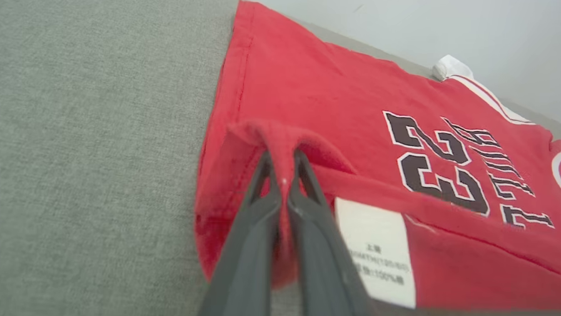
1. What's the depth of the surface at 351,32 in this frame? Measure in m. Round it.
0.60
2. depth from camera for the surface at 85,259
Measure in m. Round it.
0.13
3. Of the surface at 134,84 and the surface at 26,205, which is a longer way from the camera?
surface at 134,84
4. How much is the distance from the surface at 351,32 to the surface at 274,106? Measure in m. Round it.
0.46
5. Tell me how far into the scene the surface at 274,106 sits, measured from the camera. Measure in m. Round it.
0.23
